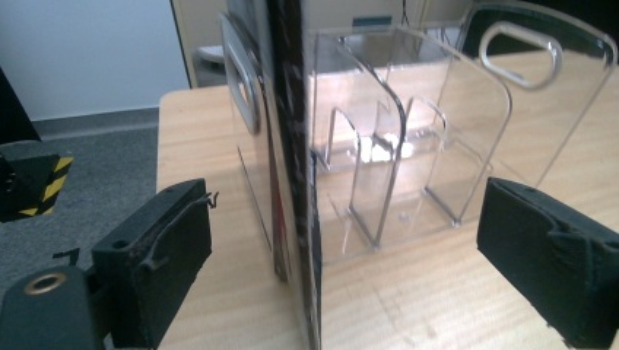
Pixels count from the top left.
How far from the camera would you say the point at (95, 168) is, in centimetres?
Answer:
about 124.4 centimetres
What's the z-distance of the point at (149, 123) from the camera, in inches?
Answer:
about 58.8 inches
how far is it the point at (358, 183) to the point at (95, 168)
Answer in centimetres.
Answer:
about 129.4 centimetres
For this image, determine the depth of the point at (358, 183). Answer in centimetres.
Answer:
about 31.0 centimetres
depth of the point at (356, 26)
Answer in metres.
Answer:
about 1.555 metres
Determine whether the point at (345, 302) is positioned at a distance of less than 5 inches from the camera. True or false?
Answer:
false
